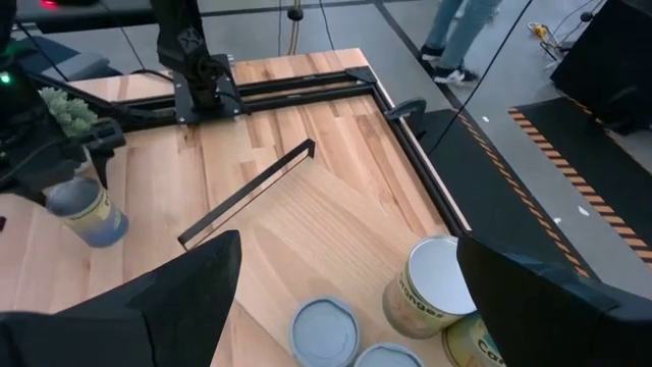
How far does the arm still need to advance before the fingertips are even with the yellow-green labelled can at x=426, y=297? 11.6 cm
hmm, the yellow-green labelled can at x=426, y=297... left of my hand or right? Right
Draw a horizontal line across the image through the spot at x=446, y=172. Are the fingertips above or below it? Below
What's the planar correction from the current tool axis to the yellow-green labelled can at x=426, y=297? Right by 7.0 cm, down by 11.8 cm
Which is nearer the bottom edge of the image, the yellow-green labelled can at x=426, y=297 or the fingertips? The yellow-green labelled can at x=426, y=297
